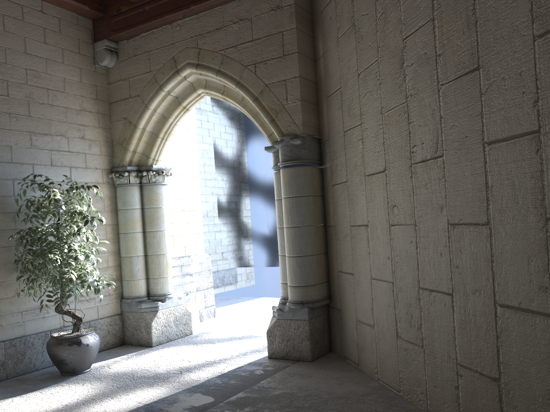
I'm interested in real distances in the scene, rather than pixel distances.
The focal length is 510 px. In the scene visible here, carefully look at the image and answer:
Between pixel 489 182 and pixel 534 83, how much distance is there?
45 cm

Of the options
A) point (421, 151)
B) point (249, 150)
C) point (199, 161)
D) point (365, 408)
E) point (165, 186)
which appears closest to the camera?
point (421, 151)

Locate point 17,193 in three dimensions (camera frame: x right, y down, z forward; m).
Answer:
(-2.11, -0.10, 4.20)

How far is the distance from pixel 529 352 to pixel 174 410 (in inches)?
79.9

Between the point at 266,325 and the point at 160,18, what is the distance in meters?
3.21

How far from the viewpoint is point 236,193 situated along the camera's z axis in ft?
21.7

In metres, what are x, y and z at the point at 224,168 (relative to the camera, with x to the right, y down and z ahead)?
(-0.66, -0.49, 6.70)

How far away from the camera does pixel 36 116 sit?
4.42 metres

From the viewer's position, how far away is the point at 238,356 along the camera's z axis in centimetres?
423

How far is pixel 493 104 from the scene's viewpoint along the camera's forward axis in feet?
7.02

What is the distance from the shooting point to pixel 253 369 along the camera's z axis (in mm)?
3823

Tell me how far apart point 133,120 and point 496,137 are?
365 centimetres

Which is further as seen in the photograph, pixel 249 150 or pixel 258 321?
pixel 249 150

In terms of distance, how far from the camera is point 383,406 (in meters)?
2.89

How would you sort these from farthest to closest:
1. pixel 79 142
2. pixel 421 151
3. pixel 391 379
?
1. pixel 79 142
2. pixel 391 379
3. pixel 421 151

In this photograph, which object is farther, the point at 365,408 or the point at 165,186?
the point at 165,186

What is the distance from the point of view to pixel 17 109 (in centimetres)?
428

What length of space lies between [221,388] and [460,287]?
70.9 inches

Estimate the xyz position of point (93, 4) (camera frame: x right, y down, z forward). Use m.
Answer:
(-1.67, -1.86, 4.82)

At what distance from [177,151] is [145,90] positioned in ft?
3.79

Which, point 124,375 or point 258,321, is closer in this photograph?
point 124,375

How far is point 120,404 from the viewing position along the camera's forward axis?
3215 mm

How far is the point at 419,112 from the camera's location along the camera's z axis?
2.71 metres
